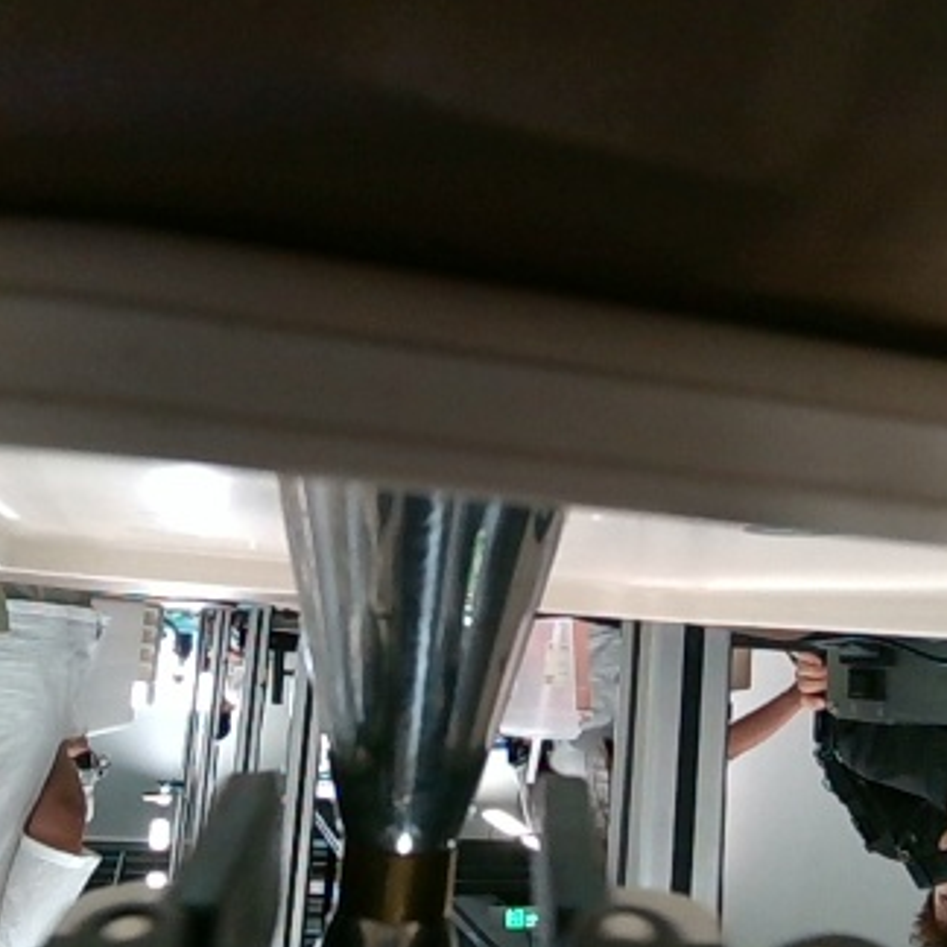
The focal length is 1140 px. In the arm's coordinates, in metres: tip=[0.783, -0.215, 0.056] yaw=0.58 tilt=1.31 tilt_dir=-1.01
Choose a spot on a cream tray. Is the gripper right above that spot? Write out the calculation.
Cream tray: pixel (492, 398)
Spot straight below the gripper: (422, 559)
Error right in the picture ~ 0.009 m
Error up in the picture ~ 0.115 m
Picture right, in the arm's axes = (cos(yaw), sin(yaw)) = (cos(0.58), sin(0.58)) = (0.836, 0.548)
Picture up, in the arm's axes = (-sin(yaw), cos(yaw)) = (-0.548, 0.836)
Move = error right * picture right + error up * picture up = 0.009 * (0.836, 0.548) + 0.115 * (-0.548, 0.836) = (-0.055, 0.101) m
Target = tip + move = (0.783, -0.215) + (-0.055, 0.101) = (0.728, -0.114) m
Length of the move = sqrt((-0.055)**2 + 0.101**2) = 0.115 m
Lined up (within 0.02 m)? 0.115 >= 0.02, so no
